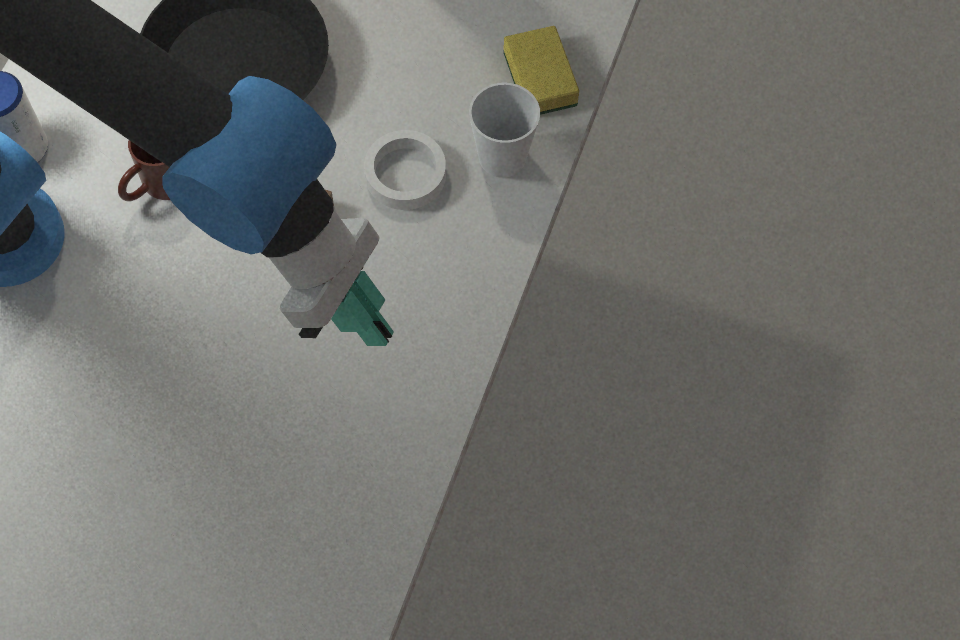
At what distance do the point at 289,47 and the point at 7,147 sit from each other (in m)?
0.411

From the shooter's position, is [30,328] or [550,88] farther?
[550,88]

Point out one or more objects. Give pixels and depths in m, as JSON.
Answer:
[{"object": "cup", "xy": [503, 122], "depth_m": 1.764}]

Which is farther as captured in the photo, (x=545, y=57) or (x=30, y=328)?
(x=545, y=57)

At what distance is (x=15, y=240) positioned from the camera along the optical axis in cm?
166.4

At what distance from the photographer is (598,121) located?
2.788m

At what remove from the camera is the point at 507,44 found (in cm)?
181.3

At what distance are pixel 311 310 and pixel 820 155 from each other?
176.7 cm

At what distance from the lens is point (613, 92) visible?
2.817 meters

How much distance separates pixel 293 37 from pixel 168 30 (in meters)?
0.159

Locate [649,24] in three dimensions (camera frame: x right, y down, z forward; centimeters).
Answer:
(34.2, -59.6, 288.8)

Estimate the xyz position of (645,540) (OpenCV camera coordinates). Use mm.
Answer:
(281, 374, 2430)

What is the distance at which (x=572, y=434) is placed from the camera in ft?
8.236

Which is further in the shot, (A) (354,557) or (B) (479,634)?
(B) (479,634)

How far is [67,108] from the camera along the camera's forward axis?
71.03 inches

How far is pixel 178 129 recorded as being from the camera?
1140 mm

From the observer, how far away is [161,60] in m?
1.149

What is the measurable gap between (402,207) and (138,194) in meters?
0.318
